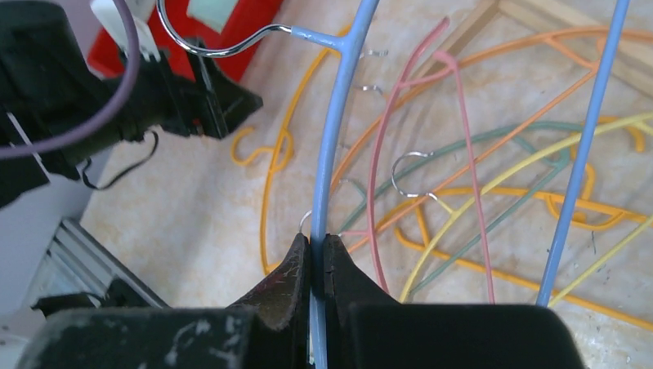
Operator: I'd like the distance from the camera to point (587, 181). Report lengths in m.
Robot: 0.335
Operator: I need to know which is nearer the camera, point (471, 166) or point (479, 33).
Robot: point (471, 166)
Operator: depth of point (512, 203)
Report lengths in m.
Robot: 0.361
Operator: what depth is point (144, 40) at
Report lengths in m.
Robot: 0.323
